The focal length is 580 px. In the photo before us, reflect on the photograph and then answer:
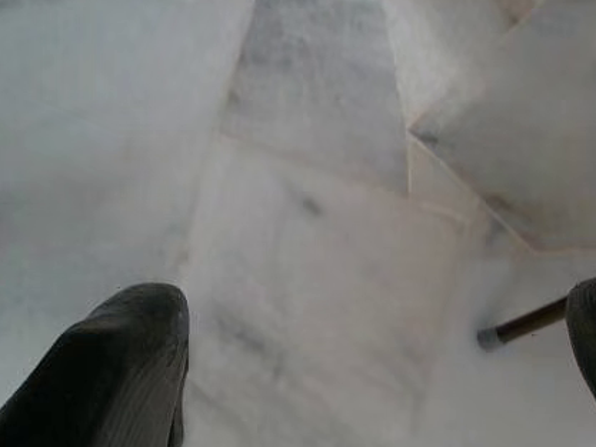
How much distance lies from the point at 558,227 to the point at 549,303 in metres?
0.091

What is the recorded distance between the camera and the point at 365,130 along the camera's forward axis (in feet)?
2.159

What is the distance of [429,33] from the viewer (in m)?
0.668

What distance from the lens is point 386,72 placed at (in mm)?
662

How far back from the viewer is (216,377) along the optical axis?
63.4 centimetres

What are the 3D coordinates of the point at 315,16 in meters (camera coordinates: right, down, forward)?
(0.018, -0.230, 0.655)

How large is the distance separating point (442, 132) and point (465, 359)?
0.870ft

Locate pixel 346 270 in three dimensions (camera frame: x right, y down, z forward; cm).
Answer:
(5.4, 5.3, 65.2)

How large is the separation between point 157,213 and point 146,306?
56.5cm

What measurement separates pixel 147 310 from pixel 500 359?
0.662 metres

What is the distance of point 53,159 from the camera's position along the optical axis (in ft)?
2.066

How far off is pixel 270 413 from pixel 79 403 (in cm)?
61.0

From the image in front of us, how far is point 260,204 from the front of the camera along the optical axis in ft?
2.114

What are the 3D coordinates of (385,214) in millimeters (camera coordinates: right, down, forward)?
(98, -10, 659)

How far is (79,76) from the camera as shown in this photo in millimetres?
635

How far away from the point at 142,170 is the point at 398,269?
305mm

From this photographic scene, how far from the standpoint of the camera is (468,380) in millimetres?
670

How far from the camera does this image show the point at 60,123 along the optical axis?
2.073ft
